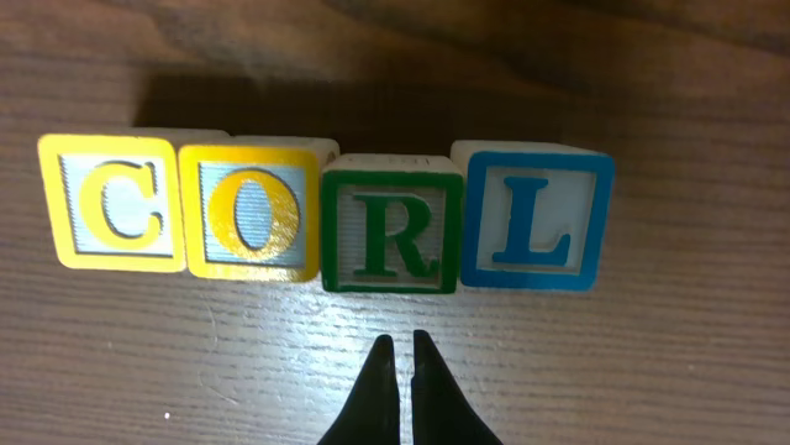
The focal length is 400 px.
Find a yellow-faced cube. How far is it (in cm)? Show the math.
Location: (248, 173)
Edge pixels: (184, 206), (318, 210)
Size in the image = √((318 − 184)² + (210 − 206)²) = 134 px
Actual size ≈ 2.9 cm
Depth = focal length × actual size / size in the image = 400 × 2.9 / 134 = 8.7 cm
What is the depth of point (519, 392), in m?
0.130
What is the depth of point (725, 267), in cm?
11.7
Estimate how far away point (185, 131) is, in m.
0.108
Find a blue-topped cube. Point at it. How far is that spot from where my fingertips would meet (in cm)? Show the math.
Where the fingertips would meet: pixel (390, 368), depth ≈ 9.5 cm
Blue-topped cube: pixel (538, 184), depth ≈ 8.2 cm
Ahead = object depth − fingertip depth = 8.2 − 9.5 = -1.3 cm
Right of the fingertips ≈ 3.1 cm
Down from the fingertips ≈ -4.2 cm
Straight-line distance = √(ahead² + right² + down²) = √((-1.3)² + 3.1² + (-4.2)²) = 5.4 cm
